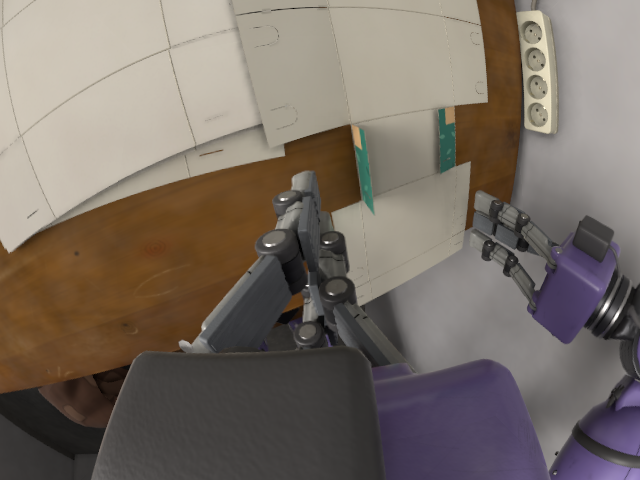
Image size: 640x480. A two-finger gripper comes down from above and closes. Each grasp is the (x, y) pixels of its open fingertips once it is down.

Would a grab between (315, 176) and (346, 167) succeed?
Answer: No

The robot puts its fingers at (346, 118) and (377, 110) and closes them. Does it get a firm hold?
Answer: No

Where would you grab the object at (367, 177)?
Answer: [[342, 172], [371, 162]]

